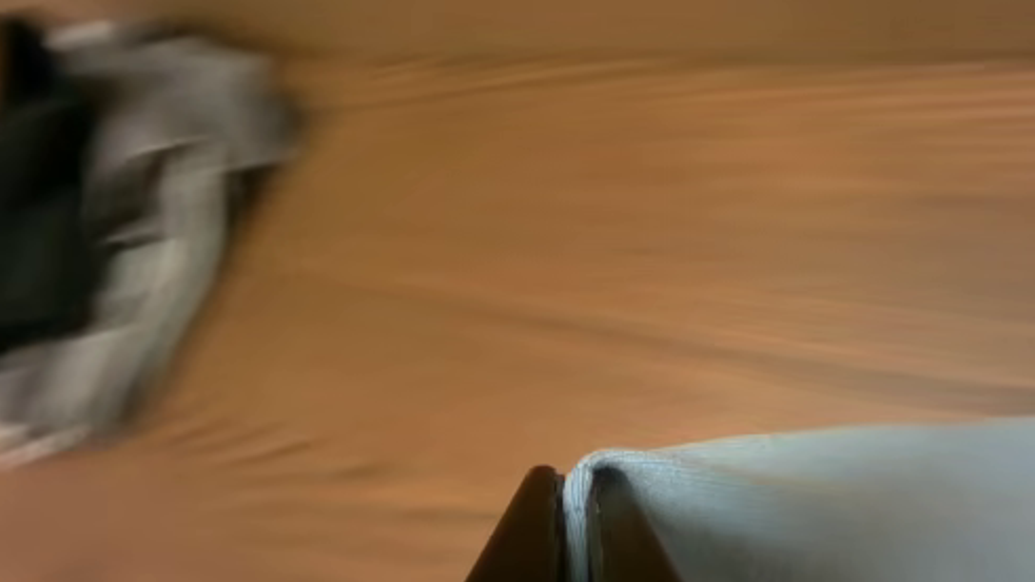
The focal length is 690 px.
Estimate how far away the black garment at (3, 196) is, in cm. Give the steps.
True size ≈ 19.7 cm
Opposite edges: (3, 20), (3, 351)
Size in the image = 351 − 20 = 331 px
Depth = focal length × true size / size in the image = 690 × 19.7 / 331 = 41.1 cm
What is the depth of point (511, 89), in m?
0.427
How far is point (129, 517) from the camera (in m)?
0.380
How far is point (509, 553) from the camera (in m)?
0.068
